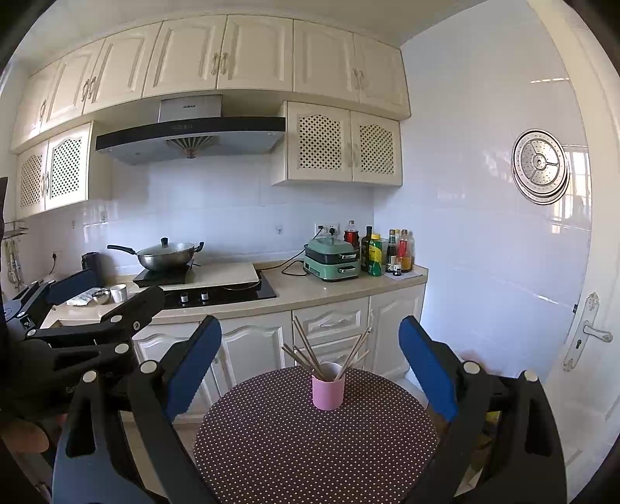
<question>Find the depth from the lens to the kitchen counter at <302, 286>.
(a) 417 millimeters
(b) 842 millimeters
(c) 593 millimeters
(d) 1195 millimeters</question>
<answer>d</answer>
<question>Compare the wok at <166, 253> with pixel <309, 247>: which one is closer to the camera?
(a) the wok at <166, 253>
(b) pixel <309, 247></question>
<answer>a</answer>
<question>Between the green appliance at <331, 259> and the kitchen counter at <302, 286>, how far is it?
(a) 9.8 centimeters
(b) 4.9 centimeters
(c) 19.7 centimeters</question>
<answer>c</answer>
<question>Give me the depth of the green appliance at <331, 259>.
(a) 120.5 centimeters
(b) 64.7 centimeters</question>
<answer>a</answer>
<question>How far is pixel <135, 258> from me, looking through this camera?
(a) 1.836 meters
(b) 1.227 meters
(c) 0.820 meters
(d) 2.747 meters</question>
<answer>b</answer>
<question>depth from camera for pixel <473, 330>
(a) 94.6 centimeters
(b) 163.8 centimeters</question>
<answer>a</answer>
